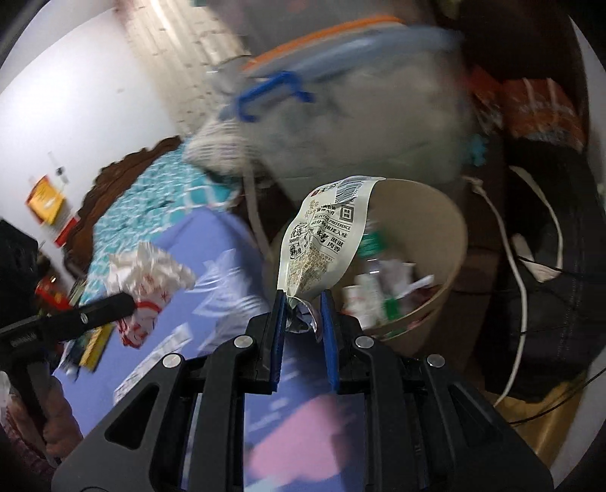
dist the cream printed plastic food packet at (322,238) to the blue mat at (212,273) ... 22.5cm
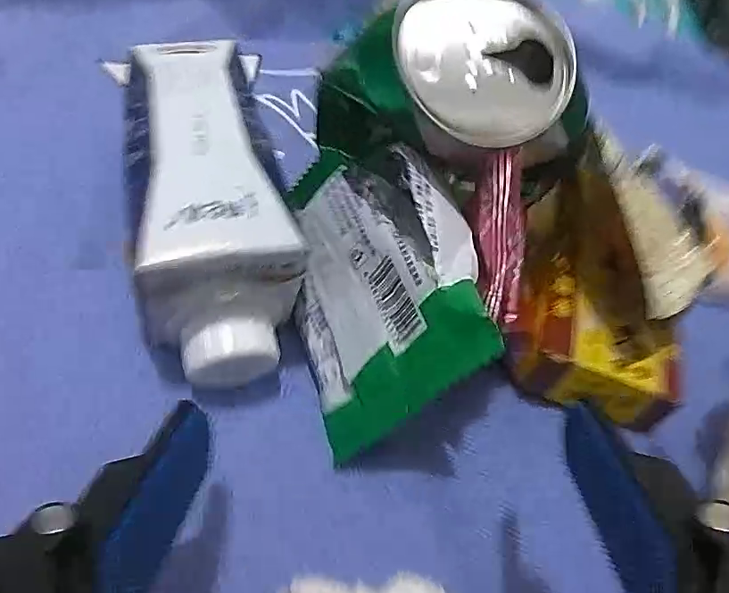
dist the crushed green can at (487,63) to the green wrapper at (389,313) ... 7.6cm
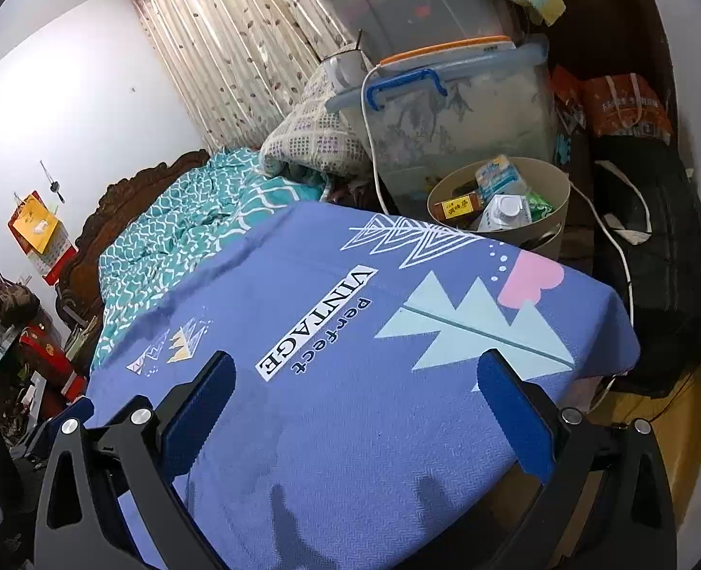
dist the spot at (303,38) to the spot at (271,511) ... 161.1cm
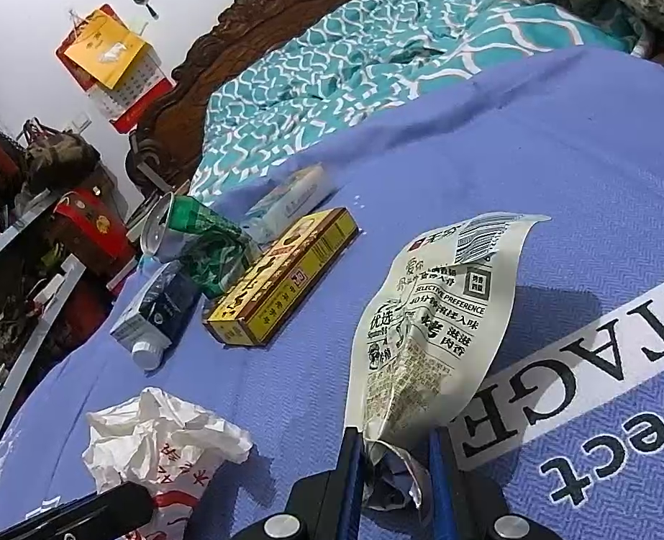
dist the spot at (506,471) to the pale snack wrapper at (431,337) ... 5.1cm
